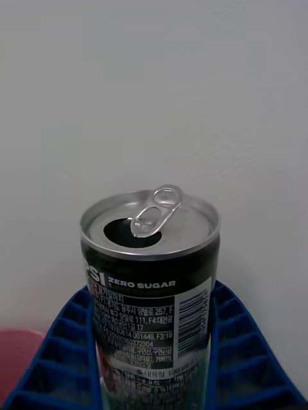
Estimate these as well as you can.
[request] Tell me the distance from the camera to the surface at <268, 85>. No need to be exact. Tell me briefly.
[reply] 197mm from the camera.
[request] What's the camera depth reading for the surface at <258, 9>? No need to be exact. Tell me briefly.
[reply] Depth: 184mm.
[request] What's the distance from my viewpoint to the surface at <220, 134>? No need to be exact. Tell me briefly.
[reply] It's 212mm away.
[request] What's the distance to the surface at <253, 91> from the camera position? No need to be exact. Tell me briefly.
[reply] That's 199mm.
[request] Is the surface at <281, 72> nearer to the point the photo was taken from than the surface at <29, 216>?
[reply] Yes
[request] In the actual world, the surface at <268, 85> is how far from the surface at <220, 134>? No need to be exact. Tell me briefly.
[reply] It comes to 51mm.
[request] From where this photo was taken, how far away is the surface at <150, 141>? No need to be exact. Tell me briefly.
[reply] Roughly 223mm from the viewpoint.
